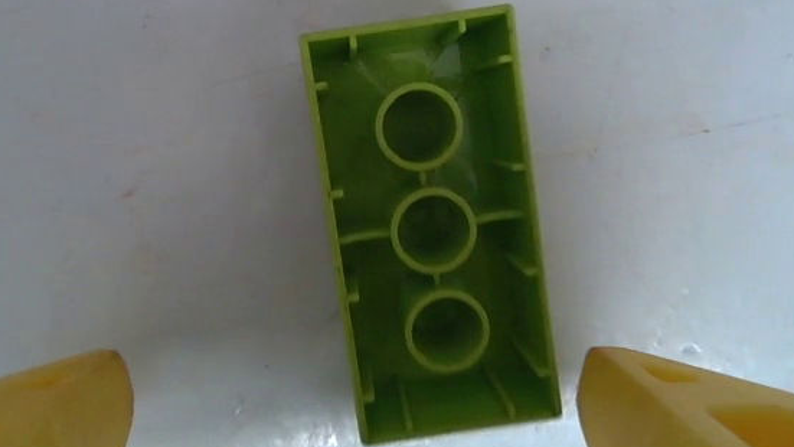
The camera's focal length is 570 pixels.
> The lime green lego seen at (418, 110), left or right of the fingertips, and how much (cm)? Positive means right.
1.1
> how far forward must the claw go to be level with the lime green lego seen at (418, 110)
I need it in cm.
2.2
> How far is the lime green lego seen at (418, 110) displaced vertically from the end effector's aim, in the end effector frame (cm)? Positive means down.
-3.9
